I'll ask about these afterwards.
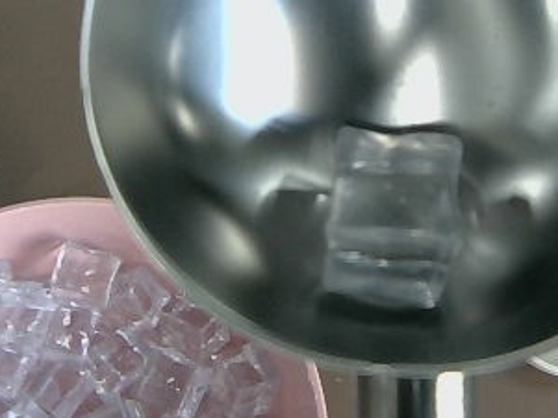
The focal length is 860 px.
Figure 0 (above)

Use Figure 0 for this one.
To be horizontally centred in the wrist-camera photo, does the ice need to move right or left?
left
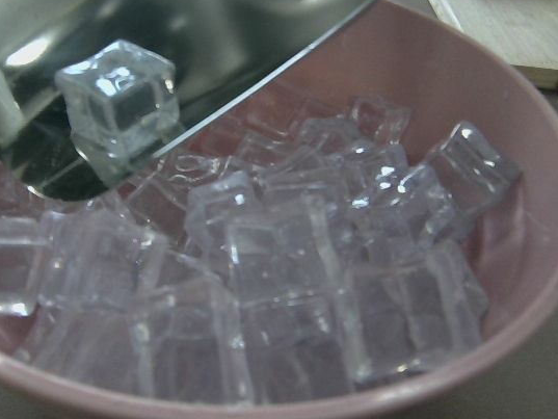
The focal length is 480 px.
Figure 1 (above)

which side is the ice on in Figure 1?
left
